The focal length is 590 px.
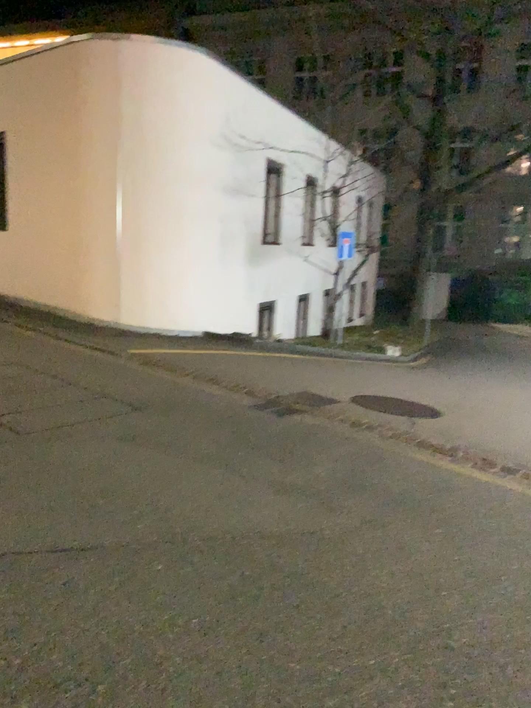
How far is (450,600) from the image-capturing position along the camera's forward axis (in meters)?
2.85

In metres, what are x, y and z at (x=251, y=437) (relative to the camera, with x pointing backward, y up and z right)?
(-4.93, -0.76, -0.11)

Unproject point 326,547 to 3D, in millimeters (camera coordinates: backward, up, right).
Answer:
(-3227, -1105, 340)

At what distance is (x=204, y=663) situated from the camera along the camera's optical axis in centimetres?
225

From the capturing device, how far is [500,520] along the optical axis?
3.79 metres

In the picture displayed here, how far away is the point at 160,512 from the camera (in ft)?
11.3

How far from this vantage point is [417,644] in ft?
8.19

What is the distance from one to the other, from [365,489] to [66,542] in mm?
2008

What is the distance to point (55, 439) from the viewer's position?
438 cm

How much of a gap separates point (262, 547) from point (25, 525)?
1275mm

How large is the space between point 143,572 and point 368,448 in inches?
101

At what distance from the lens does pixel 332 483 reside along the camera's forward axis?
4.11 m

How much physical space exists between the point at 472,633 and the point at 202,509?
1.63m

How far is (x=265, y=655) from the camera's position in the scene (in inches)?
91.7

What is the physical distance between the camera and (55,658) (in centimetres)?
221

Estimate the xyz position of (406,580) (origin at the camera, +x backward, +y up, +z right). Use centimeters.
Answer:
(-297, -119, 72)
